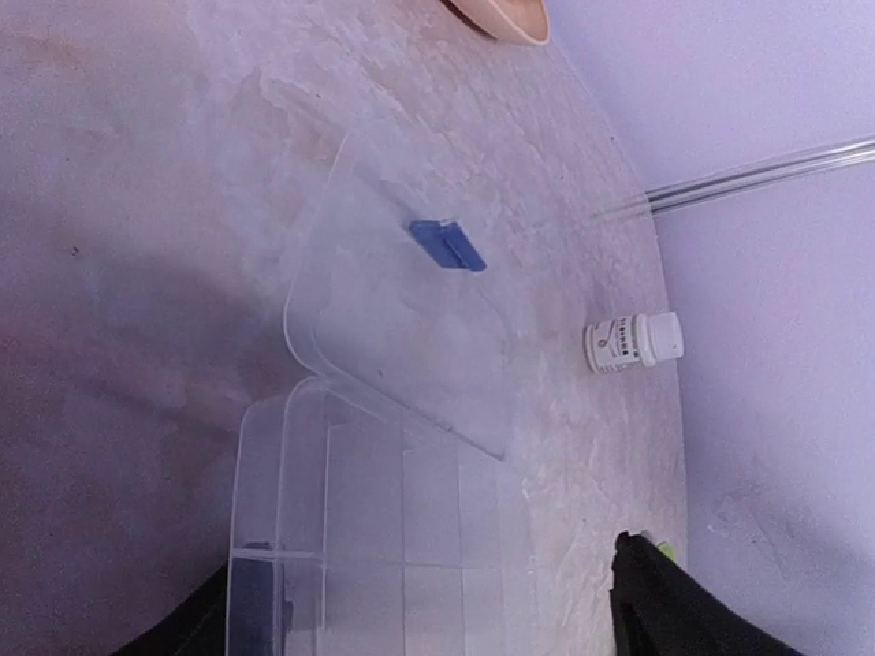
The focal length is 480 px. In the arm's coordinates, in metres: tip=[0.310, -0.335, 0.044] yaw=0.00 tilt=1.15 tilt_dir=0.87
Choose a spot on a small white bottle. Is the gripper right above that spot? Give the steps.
Small white bottle: pixel (636, 340)
Going straight down, the gripper lands at: (343, 554)
Error right in the picture ≈ 0.198 m
Error up in the picture ≈ 0.095 m
Picture right, in the arm's axes = (cos(yaw), sin(yaw)) = (cos(0.00), sin(0.00)) = (1.000, 0.000)
Picture up, in the arm's axes = (-sin(yaw), cos(yaw)) = (0.000, 1.000)
Move = error right · picture right + error up · picture up = 0.198 · (1.000, 0.000) + 0.095 · (0.000, 1.000) = (0.198, 0.095) m
New position = tip + move = (0.310, -0.335) + (0.198, 0.095) = (0.508, -0.240) m
Length of the move = √(0.198² + 0.095²) = 0.220 m
Lined up (within 0.02 m)? 0.220 ≥ 0.02, so no
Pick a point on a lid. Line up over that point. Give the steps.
Lid: pixel (666, 338)
Going straight down, the gripper lands at: (343, 554)
Error right in the picture ≈ 0.202 m
Error up in the picture ≈ 0.094 m
Picture right, in the arm's axes = (cos(yaw), sin(yaw)) = (cos(0.00), sin(0.00)) = (1.000, 0.000)
Picture up, in the arm's axes = (-sin(yaw), cos(yaw)) = (0.000, 1.000)
Move = error right · picture right + error up · picture up = 0.202 · (1.000, 0.000) + 0.094 · (0.000, 1.000) = (0.202, 0.094) m
New position = tip + move = (0.310, -0.335) + (0.202, 0.094) = (0.512, -0.241) m
Length of the move = √(0.202² + 0.094²) = 0.223 m
Already lined up (within 0.02 m)? 0.223 ≥ 0.02, so no
